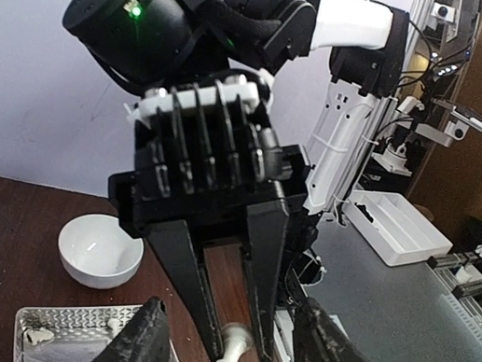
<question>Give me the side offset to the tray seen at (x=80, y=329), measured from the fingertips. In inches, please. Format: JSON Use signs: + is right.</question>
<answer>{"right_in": -7.2}</answer>
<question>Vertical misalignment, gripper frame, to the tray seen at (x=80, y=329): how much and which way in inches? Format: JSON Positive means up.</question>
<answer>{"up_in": -9.5}</answer>
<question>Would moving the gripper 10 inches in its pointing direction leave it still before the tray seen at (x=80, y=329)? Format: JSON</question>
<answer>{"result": false}</answer>
